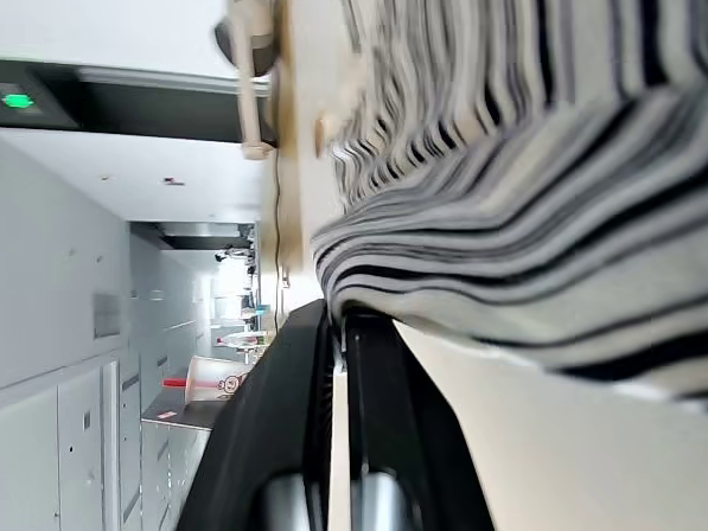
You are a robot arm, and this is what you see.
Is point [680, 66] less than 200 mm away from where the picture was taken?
Yes.
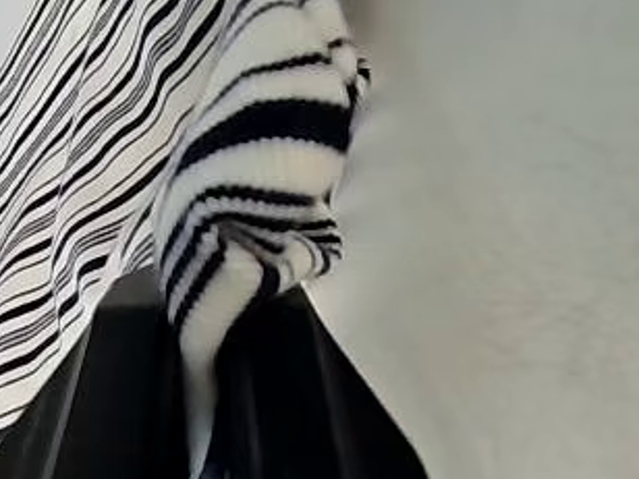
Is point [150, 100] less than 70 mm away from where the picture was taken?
No.
